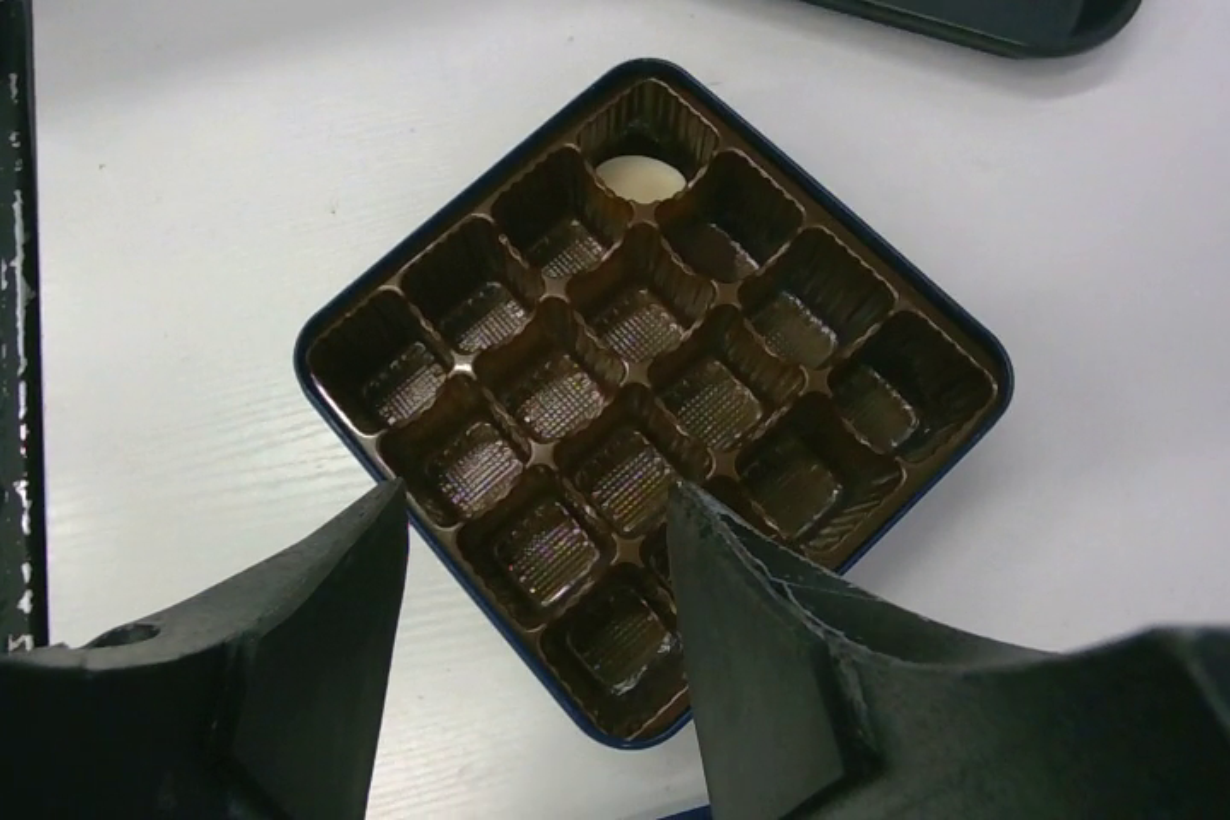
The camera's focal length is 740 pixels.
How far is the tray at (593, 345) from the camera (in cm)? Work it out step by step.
Real size ≈ 18.2 cm
Opposite edges: (449, 566), (833, 200)
Apparent size = √((833 − 449)² + (566 − 200)²) = 530 px
Distance from the camera = focal length × real size ÷ apparent size = 740 × 18.2 ÷ 530 = 25.4 cm
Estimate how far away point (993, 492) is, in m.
0.282
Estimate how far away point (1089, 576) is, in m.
0.271
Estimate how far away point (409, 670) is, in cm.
28.4
